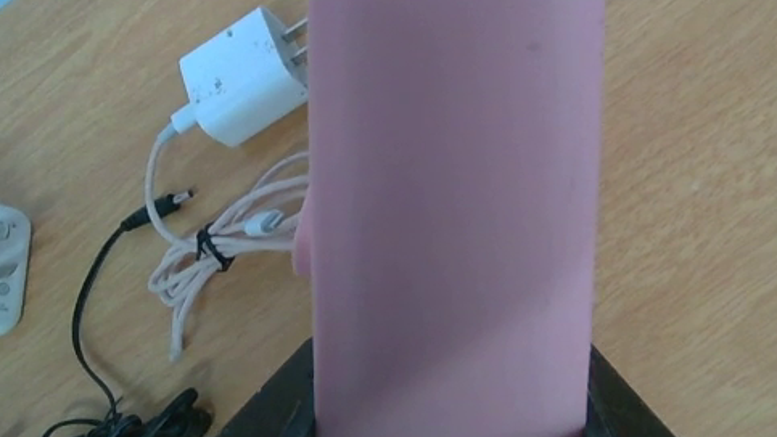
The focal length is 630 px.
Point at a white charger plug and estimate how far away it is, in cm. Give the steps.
Location: (245, 79)
Edges: (174, 126), (298, 43)
Apparent size = sqrt((298 - 174)**2 + (126 - 43)**2) = 149 px
Actual size ~ 6.2 cm
Depth = focal length * actual size / apparent size = 630 * 6.2 / 149 = 26.2 cm
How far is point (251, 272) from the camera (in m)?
0.245
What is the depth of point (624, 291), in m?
0.196
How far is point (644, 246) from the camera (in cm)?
19.9
